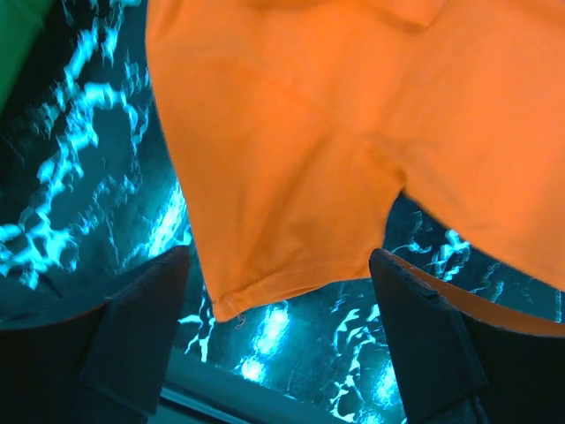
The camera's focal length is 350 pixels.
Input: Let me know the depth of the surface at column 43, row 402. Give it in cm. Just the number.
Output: 6.6
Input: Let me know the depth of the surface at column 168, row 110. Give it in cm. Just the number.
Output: 24.5
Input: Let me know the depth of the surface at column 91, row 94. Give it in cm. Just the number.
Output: 25.2
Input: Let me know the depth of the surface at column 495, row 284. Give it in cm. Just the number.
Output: 27.8
